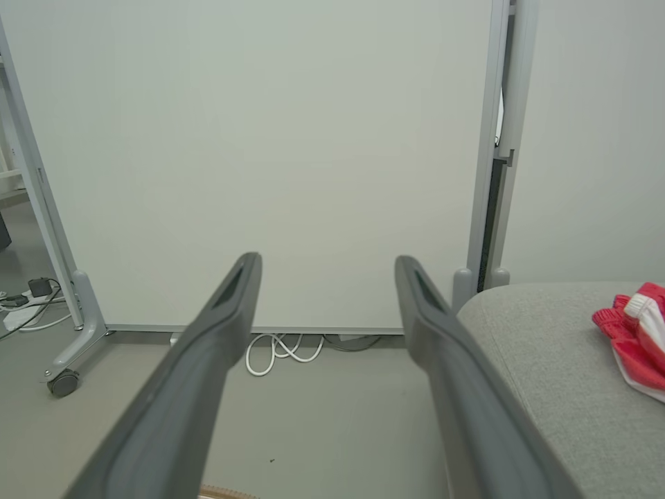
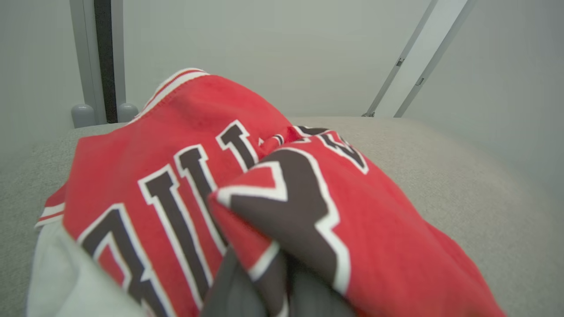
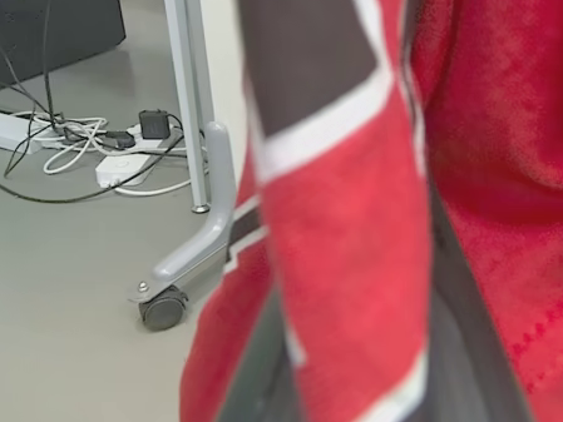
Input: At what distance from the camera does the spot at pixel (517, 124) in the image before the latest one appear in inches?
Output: The depth is 24.5 inches.
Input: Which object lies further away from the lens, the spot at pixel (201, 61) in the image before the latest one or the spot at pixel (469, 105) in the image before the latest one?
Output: Looks like the spot at pixel (469, 105) in the image before the latest one.
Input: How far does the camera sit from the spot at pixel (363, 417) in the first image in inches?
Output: It's roughly 27.6 inches from the lens.
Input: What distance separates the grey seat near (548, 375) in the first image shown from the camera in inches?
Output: Its depth is about 12.6 inches.
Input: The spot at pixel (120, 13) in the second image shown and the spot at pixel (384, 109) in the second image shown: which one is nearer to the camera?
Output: The spot at pixel (120, 13) in the second image shown is nearer the lens.
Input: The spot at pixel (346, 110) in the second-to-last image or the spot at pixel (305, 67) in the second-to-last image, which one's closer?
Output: The spot at pixel (305, 67) in the second-to-last image, I think.
